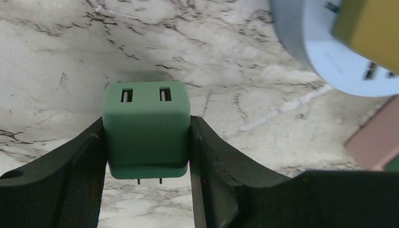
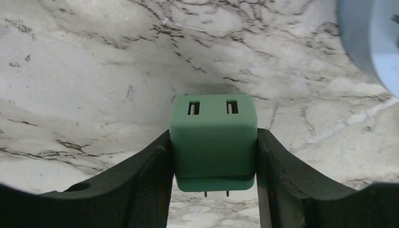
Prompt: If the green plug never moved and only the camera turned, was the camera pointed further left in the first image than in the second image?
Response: No.

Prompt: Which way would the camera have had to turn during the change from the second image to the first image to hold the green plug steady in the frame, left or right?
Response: Left.

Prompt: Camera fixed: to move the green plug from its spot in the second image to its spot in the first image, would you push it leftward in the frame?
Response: Yes.

